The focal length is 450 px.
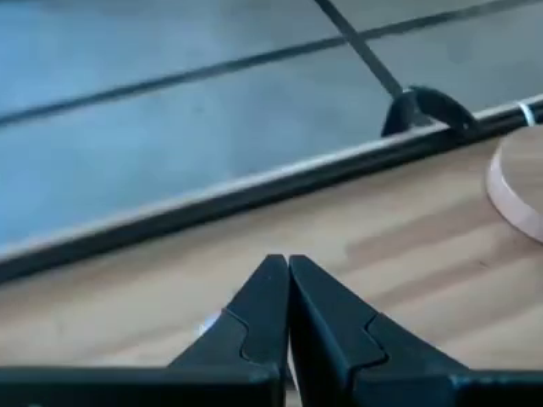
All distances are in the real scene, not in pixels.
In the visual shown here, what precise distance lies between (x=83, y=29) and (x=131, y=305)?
197.9cm

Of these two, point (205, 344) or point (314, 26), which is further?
point (314, 26)

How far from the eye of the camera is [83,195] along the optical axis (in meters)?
1.44

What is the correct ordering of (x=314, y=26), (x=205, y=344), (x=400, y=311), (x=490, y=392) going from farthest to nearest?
(x=314, y=26) > (x=400, y=311) > (x=205, y=344) > (x=490, y=392)

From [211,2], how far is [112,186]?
3.829ft

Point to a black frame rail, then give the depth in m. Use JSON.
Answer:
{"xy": [223, 198], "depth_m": 0.444}

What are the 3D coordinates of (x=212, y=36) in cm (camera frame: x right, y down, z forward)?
(-26.7, -74.7, 197.8)

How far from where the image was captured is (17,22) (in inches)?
79.07

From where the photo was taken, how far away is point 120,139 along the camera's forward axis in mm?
1596

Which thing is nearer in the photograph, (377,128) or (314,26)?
(377,128)

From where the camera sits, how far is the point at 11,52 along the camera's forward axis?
1.88 metres

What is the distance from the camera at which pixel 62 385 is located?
0.109 feet

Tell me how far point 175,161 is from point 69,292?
117.9cm

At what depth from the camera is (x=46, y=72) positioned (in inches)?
71.26

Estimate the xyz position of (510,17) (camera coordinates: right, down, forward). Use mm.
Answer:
(1121, -876, 2123)

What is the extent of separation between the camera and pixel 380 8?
2144mm

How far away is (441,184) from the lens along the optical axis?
1.577 feet

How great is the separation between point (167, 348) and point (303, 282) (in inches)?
12.27
